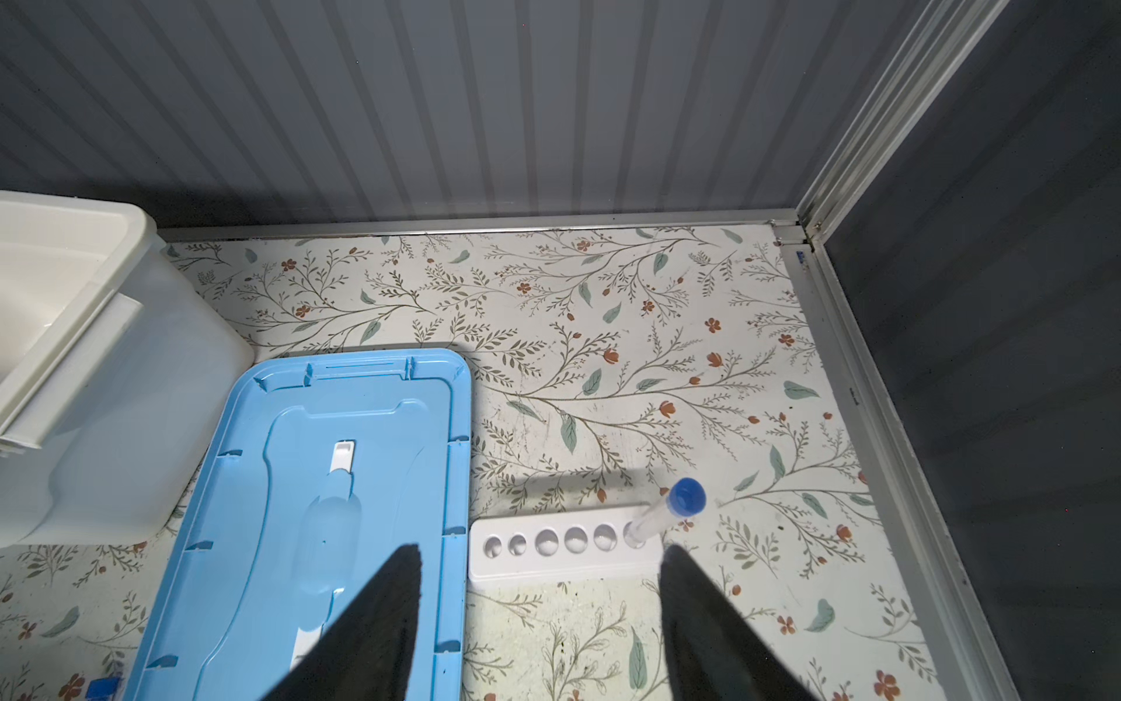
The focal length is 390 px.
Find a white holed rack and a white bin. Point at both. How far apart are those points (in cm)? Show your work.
White holed rack: pixel (564, 565), depth ~ 28.2 cm
White bin: pixel (121, 424), depth ~ 29.9 cm
Offset across the image ~ 34.9 cm
Depth offset = 29.9 - 28.2 = 1.7 cm
Distance = sqrt(offset across the image**2 + depth offset**2) = sqrt(34.9**2 + 1.7**2) = 34.9 cm
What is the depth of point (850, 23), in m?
0.355
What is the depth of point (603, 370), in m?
0.406
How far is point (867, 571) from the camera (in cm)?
31.1
